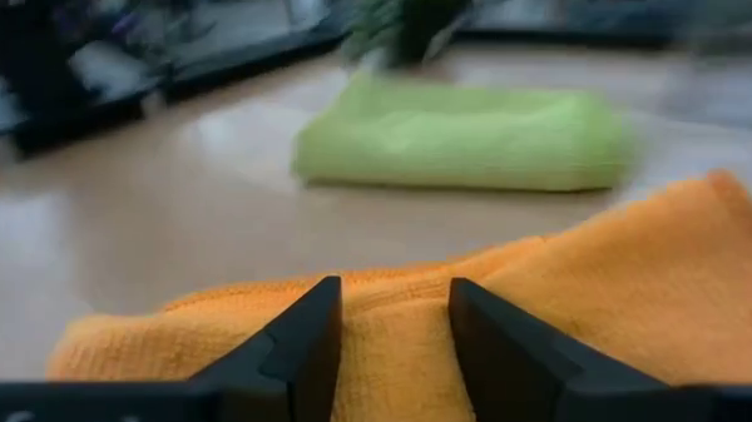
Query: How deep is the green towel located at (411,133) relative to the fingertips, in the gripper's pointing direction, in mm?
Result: 109 mm along the approach axis.
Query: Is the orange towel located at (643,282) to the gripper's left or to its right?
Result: That's right.
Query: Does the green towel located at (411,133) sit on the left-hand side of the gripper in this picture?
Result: No
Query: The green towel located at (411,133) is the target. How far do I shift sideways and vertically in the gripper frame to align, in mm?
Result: The gripper should go 12 mm right and 28 mm up.
